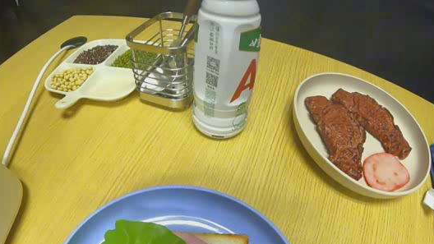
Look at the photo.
[request] What distance separates the surface at (124,154) from the camera? A rough figure will do.
[reply] Approx. 0.28 meters
[request] Estimate depth: the surface at (246,10). A rough figure will do.
[reply] Approx. 0.20 meters
[request] The surface at (248,171) is how far from the camera? A rough figure will do.
[reply] Approx. 0.27 meters
[request] Could you estimate how far the surface at (107,135) is from the camera? A rough figure will do.
[reply] Approx. 0.30 meters
[request] distance from the surface at (248,171) to the surface at (318,43)? A rough figure will do.
[reply] Approx. 0.41 meters
[request] Find the depth of the surface at (330,156). A rough figure will do.
[reply] Approx. 0.28 meters
